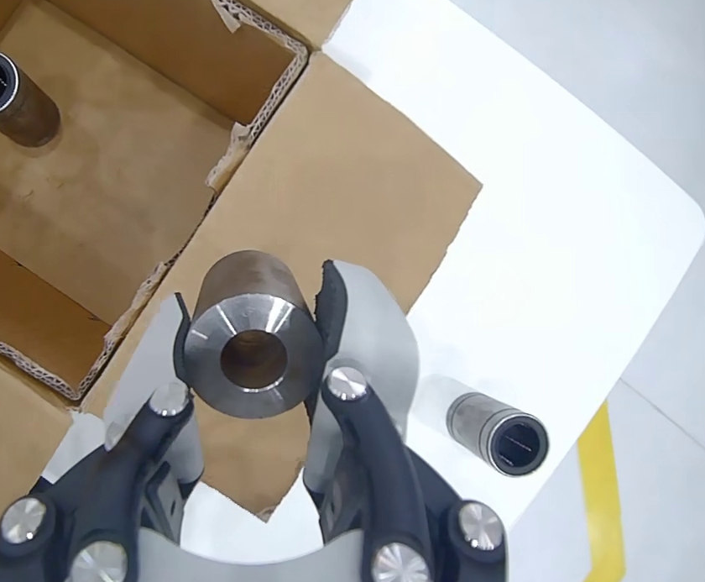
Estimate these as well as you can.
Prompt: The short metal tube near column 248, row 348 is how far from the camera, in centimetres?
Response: 10.2 cm

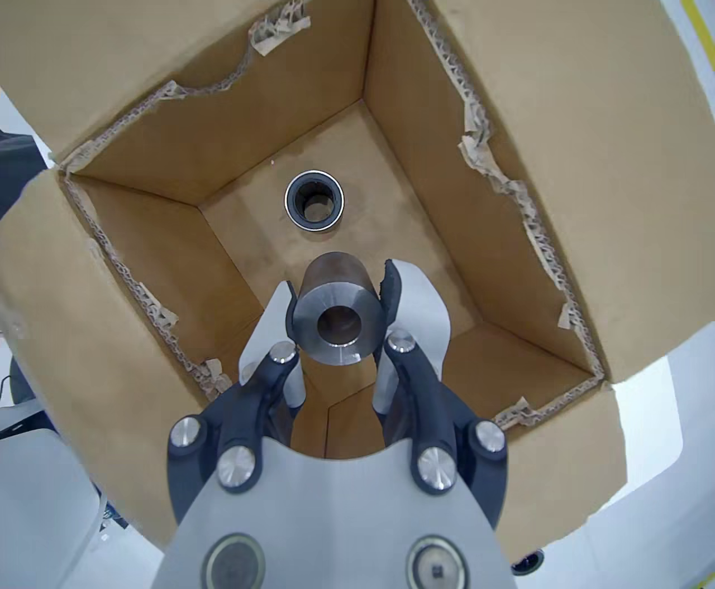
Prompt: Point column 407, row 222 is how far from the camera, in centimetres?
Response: 29.6 cm

